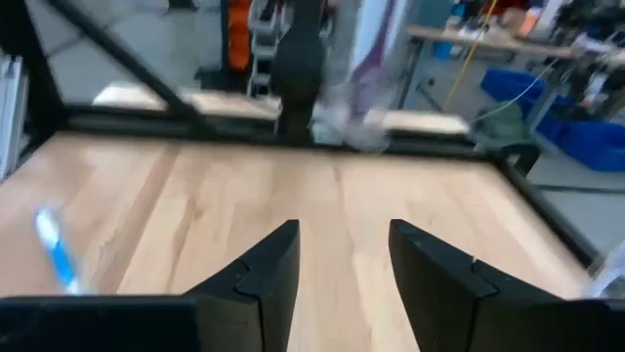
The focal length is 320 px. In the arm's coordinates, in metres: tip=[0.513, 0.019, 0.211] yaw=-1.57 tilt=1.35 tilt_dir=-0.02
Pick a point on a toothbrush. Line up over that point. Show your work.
Toothbrush: at (49, 230)
Where the gripper would land: below the image
Offset right in the image ≈ -0.268 m
Offset up in the image ≈ 0.158 m
Image right, in the arm's axes = (cos(yaw), sin(yaw)) = (cos(-1.57), sin(-1.57)) = (0.001, -1.000)
Image up, in the arm's axes = (-sin(yaw), cos(yaw)) = (1.000, 0.001)
Move = offset right × image right + offset up × image up = -0.268 × (0.001, -1.000) + 0.158 × (1.000, 0.001) = (0.158, 0.268) m
Target = tip + move = (0.513, 0.019) + (0.158, 0.268) = (0.671, 0.287) m
Length of the move = √(0.158² + 0.268²) = 0.311 m
Lined up before moving (within 0.02 m)? 0.311 ≥ 0.02, so no
